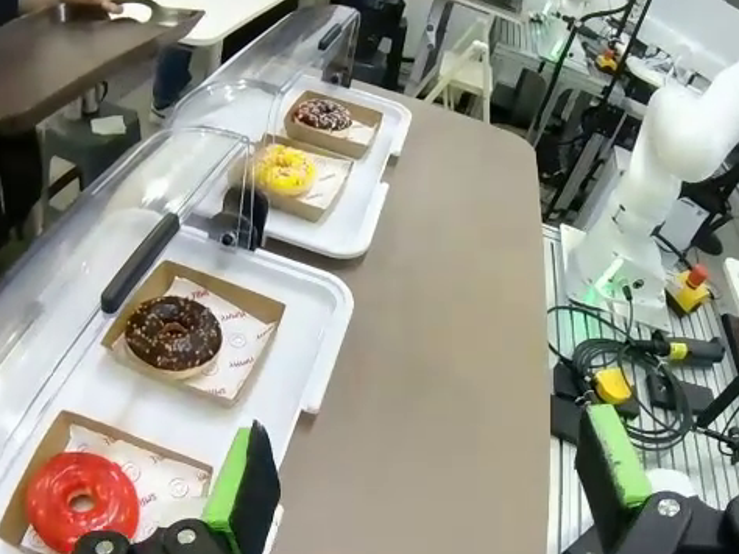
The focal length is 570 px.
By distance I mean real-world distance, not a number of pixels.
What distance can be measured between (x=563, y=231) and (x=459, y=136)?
317mm

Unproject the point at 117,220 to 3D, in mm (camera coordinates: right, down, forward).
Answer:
(-189, -41, 394)

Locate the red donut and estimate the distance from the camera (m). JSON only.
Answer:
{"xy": [83, 495], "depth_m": 0.385}

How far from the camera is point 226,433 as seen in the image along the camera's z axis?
480 mm

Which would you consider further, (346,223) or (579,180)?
(579,180)

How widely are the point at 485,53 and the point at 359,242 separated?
1.496 m

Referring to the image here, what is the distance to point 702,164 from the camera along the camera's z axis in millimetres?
767

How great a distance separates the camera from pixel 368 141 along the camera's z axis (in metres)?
0.905

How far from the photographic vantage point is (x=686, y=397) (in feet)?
2.739

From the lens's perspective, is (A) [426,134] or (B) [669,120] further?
(A) [426,134]

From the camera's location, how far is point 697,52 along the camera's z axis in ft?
7.604

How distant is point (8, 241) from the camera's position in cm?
72.2

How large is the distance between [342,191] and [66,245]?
17.74 inches

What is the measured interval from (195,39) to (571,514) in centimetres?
110.3

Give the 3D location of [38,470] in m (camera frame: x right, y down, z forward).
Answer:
(-0.262, 0.155, 0.377)

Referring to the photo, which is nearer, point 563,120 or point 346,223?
point 346,223

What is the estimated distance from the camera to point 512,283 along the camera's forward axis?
744 mm

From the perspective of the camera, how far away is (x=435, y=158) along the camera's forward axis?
36.88 inches
